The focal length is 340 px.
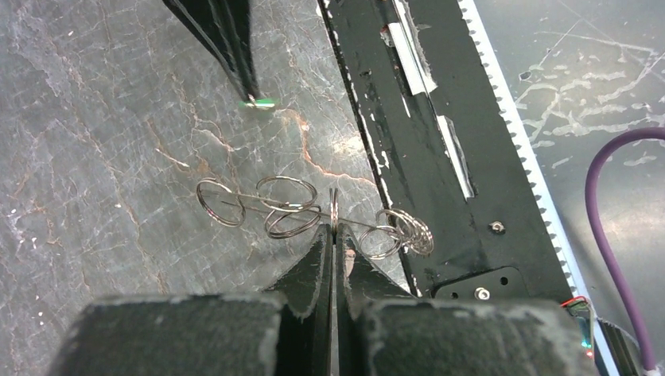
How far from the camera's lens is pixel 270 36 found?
12.05 inches

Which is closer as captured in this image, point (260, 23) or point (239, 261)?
point (239, 261)

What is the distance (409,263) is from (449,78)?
0.520ft

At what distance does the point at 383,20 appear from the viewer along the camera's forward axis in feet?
0.99

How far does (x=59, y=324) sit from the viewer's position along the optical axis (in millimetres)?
276

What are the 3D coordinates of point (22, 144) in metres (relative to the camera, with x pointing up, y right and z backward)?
(0.038, -0.269, -0.301)

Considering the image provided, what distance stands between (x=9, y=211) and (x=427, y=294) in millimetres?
352

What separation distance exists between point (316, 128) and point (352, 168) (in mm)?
46

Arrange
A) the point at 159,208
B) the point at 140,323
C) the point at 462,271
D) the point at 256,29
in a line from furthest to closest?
the point at 256,29 → the point at 159,208 → the point at 462,271 → the point at 140,323

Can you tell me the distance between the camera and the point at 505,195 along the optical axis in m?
0.27

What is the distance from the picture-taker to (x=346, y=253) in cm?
11.2

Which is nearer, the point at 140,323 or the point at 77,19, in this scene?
the point at 140,323

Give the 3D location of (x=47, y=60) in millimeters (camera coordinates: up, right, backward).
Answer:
(115, -256, -312)

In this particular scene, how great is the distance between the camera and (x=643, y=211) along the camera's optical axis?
265mm

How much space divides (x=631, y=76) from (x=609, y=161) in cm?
7.8

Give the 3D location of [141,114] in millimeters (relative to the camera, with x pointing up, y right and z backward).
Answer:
(64, -166, -300)

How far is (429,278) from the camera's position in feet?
0.88

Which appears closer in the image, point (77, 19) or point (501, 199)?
point (501, 199)

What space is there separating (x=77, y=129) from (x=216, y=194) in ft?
0.45

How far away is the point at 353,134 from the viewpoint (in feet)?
0.95

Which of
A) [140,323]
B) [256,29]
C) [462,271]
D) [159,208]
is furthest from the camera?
[256,29]

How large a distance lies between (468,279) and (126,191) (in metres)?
0.29

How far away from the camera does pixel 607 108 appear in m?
0.28
